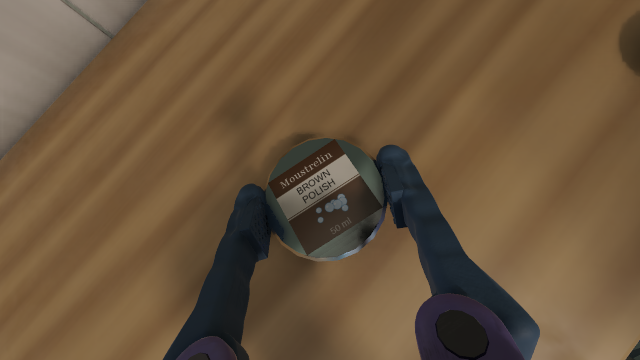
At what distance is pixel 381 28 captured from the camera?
19.7 cm

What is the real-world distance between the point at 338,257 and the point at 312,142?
6.7cm

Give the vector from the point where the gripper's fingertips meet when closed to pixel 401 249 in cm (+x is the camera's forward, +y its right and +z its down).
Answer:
(1.9, 5.5, 4.4)

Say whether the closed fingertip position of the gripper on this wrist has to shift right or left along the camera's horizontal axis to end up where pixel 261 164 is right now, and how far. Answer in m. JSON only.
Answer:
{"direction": "left", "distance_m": 0.051}

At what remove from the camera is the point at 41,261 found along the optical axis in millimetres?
216

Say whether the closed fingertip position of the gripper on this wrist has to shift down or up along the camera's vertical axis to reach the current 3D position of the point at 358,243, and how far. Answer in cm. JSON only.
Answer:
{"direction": "down", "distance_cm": 2.9}

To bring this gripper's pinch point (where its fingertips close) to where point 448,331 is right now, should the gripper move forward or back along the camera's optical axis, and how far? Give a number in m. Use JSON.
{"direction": "back", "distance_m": 0.088}

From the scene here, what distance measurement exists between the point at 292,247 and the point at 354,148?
2.56 inches

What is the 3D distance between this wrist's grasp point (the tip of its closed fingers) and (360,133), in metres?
0.068

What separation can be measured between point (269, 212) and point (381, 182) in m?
0.065

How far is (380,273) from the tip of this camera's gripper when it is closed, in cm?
7.4

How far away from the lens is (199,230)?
18.9 cm

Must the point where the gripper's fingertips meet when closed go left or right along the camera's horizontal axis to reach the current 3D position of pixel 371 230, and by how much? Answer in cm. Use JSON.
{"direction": "right", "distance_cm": 2.5}

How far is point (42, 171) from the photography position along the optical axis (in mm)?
244

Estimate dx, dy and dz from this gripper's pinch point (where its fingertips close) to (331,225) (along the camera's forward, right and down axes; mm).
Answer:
(-15, 5, 20)

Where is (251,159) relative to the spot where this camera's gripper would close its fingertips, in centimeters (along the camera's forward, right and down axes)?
(5.9, -6.1, -2.2)

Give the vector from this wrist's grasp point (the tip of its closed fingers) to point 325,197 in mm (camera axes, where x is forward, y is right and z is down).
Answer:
(-11, 2, 6)

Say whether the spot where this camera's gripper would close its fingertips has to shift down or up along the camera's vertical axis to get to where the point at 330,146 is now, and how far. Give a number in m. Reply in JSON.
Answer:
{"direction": "up", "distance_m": 0.024}

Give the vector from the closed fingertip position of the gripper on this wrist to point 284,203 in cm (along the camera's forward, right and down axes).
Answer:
(-0.7, -2.2, 0.9)

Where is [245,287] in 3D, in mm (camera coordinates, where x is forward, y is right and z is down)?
(92, -31, 44)
